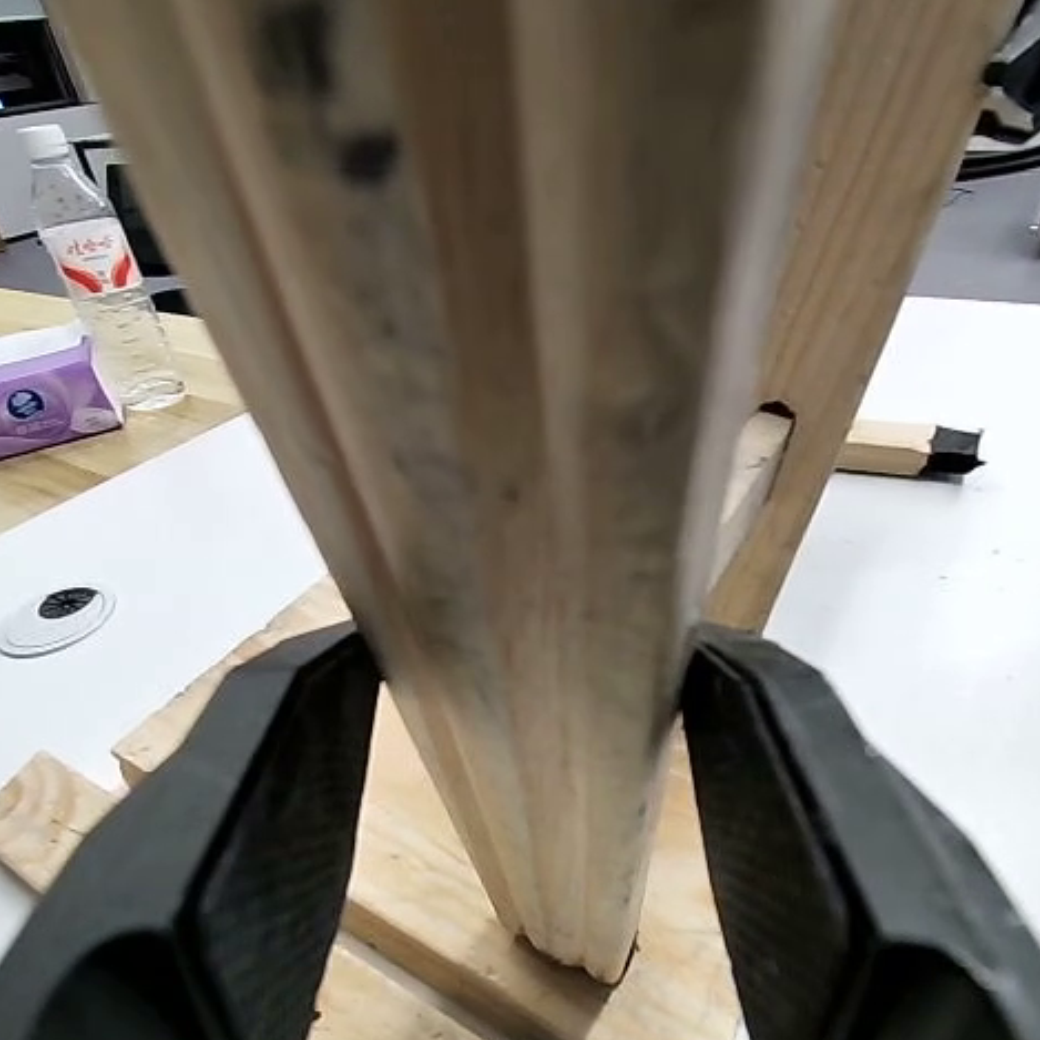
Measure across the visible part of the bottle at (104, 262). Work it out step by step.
Physical span ~ 5.5 cm
Edge pixels: (64, 280), (129, 252)
Span in the image = sqrt((129 - 64)**2 + (280 - 252)**2) = 71 px
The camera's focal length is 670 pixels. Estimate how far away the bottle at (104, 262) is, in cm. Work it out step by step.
Depth = focal length * physical span / span in the image = 670 * 5.5 / 71 = 51.9 cm
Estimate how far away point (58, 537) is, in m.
0.38
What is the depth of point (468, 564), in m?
0.06
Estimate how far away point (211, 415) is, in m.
0.55
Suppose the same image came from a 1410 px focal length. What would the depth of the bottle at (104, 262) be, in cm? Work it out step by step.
Depth = focal length * physical span / span in the image = 1410 * 5.5 / 71 = 109.2 cm
